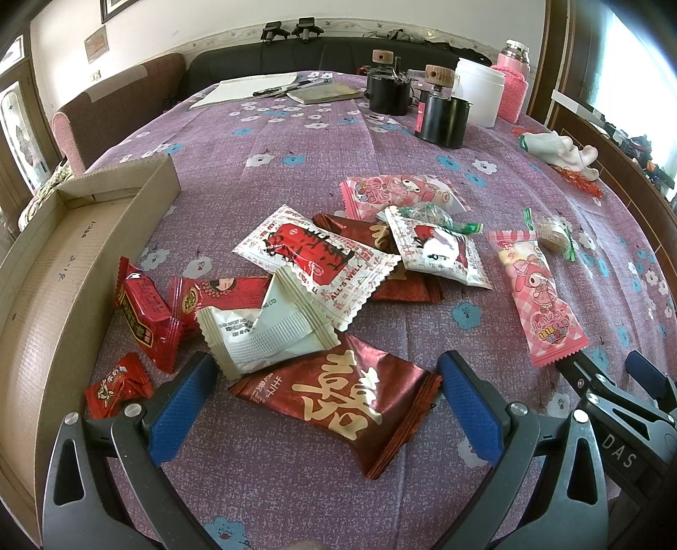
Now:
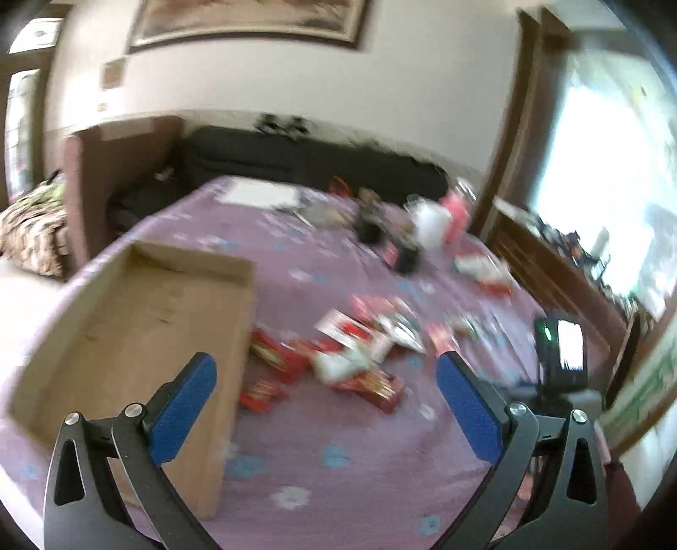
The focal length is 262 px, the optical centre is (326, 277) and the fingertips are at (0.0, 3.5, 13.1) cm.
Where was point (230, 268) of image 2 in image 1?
[138, 177]
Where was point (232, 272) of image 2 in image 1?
[140, 180]
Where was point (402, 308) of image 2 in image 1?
[441, 196]
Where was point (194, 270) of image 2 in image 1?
[109, 194]
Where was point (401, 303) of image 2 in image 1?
[440, 187]
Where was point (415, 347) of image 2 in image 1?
[462, 275]
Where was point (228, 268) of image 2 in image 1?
[136, 177]
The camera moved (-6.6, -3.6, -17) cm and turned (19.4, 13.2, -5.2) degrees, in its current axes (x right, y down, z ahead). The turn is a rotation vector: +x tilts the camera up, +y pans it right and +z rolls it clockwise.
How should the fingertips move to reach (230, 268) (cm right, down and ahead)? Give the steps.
Same point in image 1: (138, 177)
Lens distortion: too large to triangulate
Depth by eye: about 32.8 cm
Right of the camera: about -12.6 cm
Down from the camera: about -1.2 cm
From the fingertips = (right, down, depth) - fingertips = (-12.6, -1.2, 32.8) - (0.0, 3.5, 13.1) = (-12.6, -4.7, 19.7) cm
Between the fingers? no
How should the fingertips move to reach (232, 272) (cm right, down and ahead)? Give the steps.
Same point in image 1: (140, 180)
Lens distortion: too large to triangulate
Depth by eye: about 32.9 cm
Right of the camera: about -12.3 cm
Down from the camera: about -0.7 cm
From the fingertips = (right, down, depth) - fingertips = (-12.3, -0.7, 32.9) - (0.0, 3.5, 13.1) = (-12.3, -4.2, 19.8) cm
Between the fingers? no
